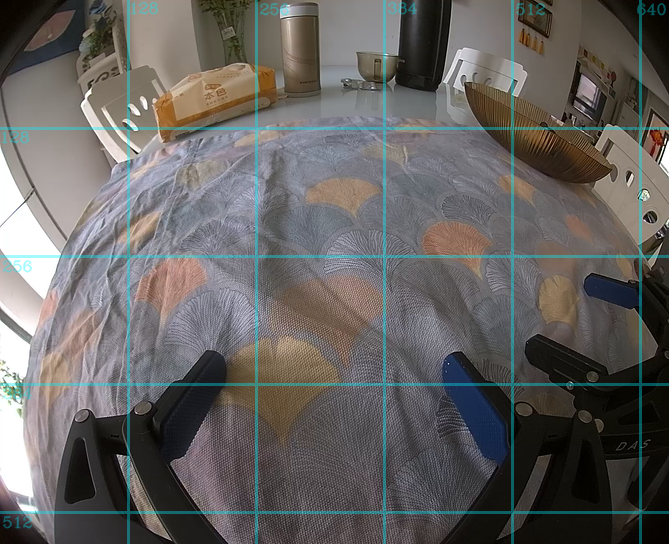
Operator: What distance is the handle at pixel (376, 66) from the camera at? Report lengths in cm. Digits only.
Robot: 43.8
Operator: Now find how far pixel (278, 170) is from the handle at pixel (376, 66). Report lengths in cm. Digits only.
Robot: 48.2
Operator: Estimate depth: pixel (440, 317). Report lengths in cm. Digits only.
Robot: 12.5
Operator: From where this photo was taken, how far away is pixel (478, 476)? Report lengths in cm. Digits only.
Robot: 7.5
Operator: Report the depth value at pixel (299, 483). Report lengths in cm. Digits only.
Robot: 8.0
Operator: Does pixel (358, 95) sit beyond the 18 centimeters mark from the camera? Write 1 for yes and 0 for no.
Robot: 1
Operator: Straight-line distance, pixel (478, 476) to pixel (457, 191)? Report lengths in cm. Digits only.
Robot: 20.9
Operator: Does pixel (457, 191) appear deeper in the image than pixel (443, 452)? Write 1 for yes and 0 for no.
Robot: 1
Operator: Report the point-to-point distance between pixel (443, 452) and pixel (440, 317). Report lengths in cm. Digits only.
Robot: 6.8
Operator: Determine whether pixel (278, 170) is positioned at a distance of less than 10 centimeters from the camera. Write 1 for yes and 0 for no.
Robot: 0
